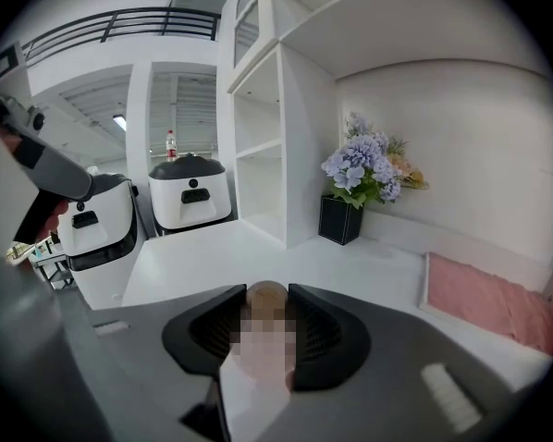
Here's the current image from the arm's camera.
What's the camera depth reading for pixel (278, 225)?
45.9 cm
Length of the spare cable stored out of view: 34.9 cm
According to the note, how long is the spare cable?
The spare cable is 34.9 cm long.
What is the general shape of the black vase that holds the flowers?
The vase is box-shaped, with flat sides and straight edges.
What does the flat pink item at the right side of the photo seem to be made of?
It seems to be made of fabric.
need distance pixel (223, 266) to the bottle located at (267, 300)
21.7 cm
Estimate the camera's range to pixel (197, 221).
74.9 cm
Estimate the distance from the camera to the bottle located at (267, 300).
9.1 cm
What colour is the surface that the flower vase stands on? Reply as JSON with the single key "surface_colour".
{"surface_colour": "white"}
